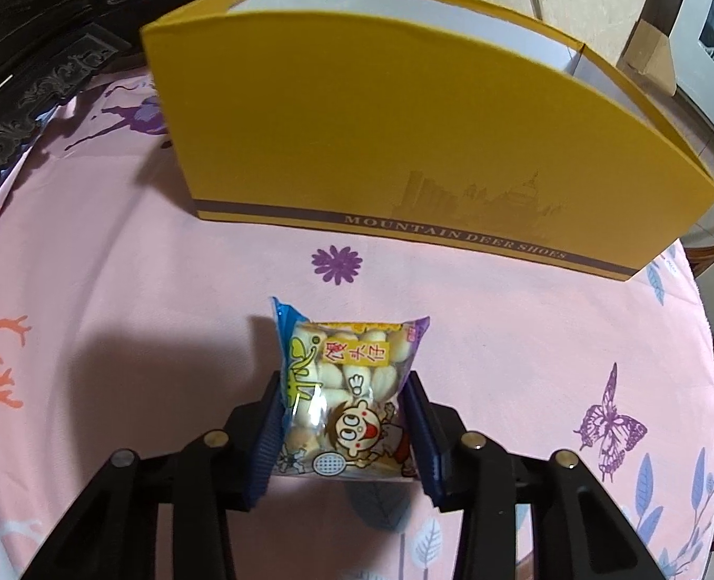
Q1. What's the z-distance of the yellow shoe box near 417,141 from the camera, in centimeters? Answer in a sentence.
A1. The yellow shoe box near 417,141 sits about 12.3cm away.

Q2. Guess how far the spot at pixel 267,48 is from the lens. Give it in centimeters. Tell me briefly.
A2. Looks like 8.8cm.

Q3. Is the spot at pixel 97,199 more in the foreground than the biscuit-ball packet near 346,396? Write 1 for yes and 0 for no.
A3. 0

